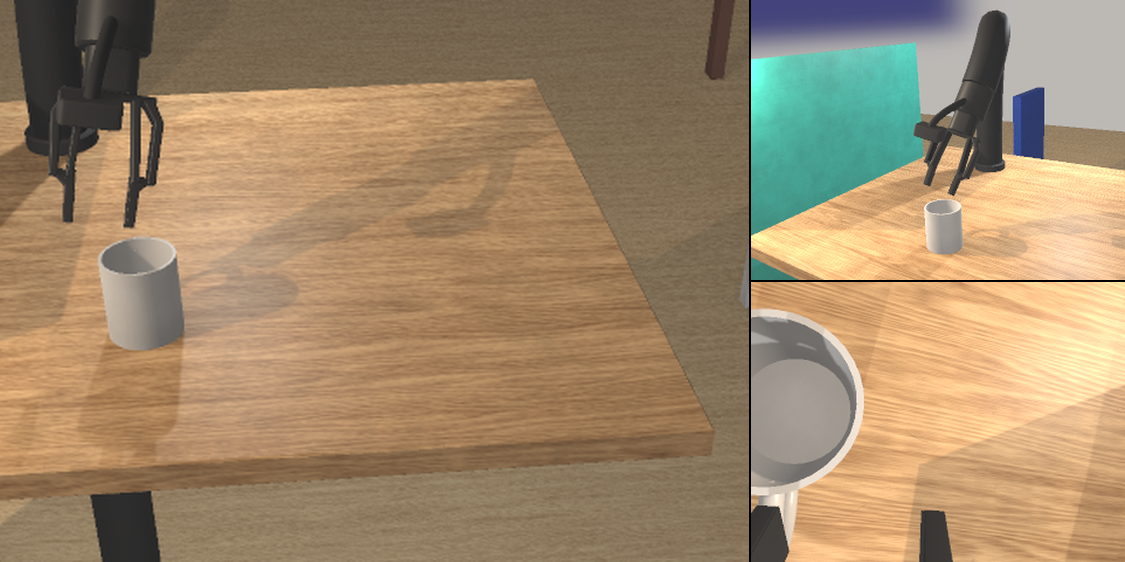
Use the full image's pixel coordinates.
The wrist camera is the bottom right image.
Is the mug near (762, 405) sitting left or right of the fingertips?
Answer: left
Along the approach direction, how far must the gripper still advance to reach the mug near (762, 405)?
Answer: about 9 cm
